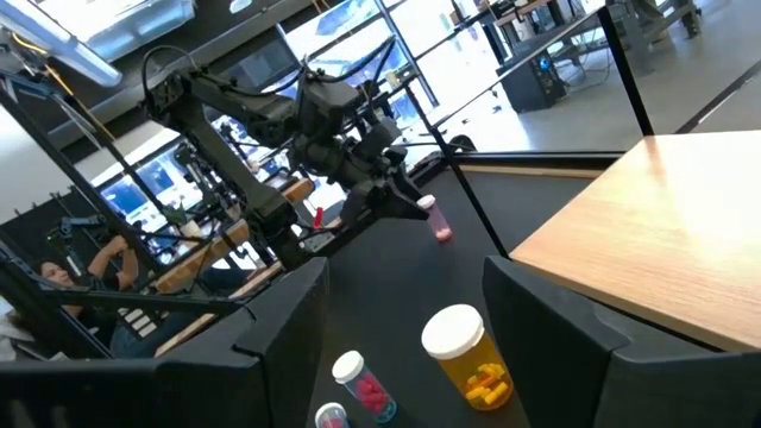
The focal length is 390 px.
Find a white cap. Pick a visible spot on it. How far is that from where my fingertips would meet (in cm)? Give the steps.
Where the fingertips would meet: at (415, 279), depth ≈ 10.9 cm
White cap: at (453, 332), depth ≈ 26.2 cm
Forward = object depth − fingertip depth = 26.2 − 10.9 = 15.3 cm
Right of the fingertips ≈ 4.0 cm
Down from the fingertips ≈ 6.2 cm
Total distance = √(forward² + right² + down²) = √(15.3² + 4.0² + 6.2²) = 17.0 cm
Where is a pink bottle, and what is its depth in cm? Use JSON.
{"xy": [426, 202], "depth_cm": 52.0}
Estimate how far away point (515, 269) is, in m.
0.094
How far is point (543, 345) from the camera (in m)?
0.077
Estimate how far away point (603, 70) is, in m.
3.252
